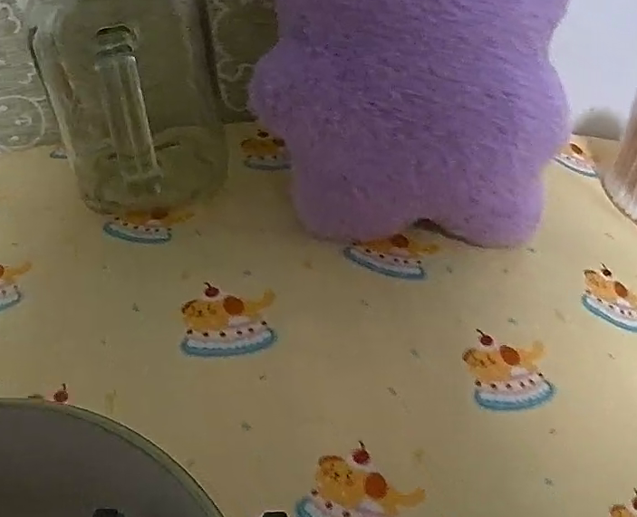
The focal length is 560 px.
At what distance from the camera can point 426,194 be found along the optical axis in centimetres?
22.8

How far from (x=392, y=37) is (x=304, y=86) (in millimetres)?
41

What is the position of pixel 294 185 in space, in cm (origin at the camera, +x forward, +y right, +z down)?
(25.1, -1.0, -3.3)

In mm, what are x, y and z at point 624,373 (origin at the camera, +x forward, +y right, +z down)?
(219, 139, 41)

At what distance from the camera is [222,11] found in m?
0.278

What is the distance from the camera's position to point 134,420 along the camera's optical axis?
18.9 centimetres

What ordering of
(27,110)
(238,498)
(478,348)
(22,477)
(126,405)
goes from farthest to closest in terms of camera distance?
(27,110), (478,348), (126,405), (238,498), (22,477)

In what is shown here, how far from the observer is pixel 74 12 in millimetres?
180

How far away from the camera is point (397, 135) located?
0.699 feet

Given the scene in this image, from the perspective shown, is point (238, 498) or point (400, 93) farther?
point (400, 93)

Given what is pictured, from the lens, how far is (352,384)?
8.10 inches

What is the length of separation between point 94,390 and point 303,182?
4.86 inches

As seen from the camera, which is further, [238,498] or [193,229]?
[193,229]

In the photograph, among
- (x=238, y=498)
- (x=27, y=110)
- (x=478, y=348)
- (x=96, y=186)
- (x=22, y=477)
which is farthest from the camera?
(x=27, y=110)

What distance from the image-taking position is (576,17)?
0.294m

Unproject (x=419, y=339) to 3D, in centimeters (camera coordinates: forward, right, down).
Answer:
(22.2, 4.1, 3.1)

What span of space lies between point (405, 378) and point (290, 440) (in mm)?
51

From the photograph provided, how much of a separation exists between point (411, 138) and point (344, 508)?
5.40 inches

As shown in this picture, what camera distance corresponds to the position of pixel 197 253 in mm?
246

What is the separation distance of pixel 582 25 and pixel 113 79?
0.274 meters

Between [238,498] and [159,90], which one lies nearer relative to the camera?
[238,498]

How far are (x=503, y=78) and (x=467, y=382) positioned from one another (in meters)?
0.117

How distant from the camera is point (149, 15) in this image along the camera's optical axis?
19.0cm
